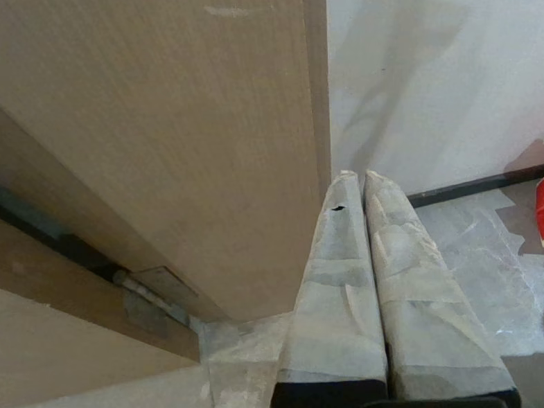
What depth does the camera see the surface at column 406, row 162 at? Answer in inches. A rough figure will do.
30

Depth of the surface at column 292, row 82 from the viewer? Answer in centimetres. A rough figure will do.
29

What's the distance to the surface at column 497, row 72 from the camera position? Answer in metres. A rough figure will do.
0.57

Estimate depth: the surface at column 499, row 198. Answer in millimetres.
896

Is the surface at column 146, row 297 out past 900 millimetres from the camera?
No

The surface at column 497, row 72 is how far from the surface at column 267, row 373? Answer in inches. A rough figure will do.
24

